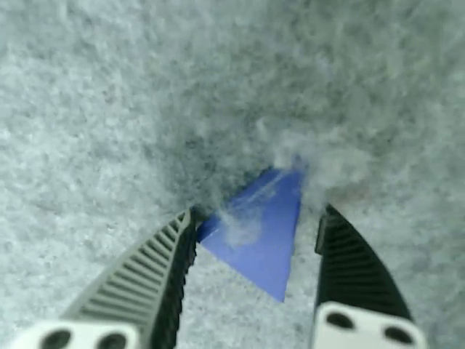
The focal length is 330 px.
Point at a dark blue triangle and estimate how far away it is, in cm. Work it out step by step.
Location: (263, 233)
Opposite edges: (205, 221), (294, 235)
Span in pixels = √((294 − 205)² + (235 − 221)²) = 90 px
Real span ≈ 3.4 cm
Depth = focal length × real span / span in pixels = 330 × 3.4 / 90 = 12.5 cm
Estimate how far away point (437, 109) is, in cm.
10.8
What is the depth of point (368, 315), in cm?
7.6
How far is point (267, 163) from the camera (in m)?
0.118
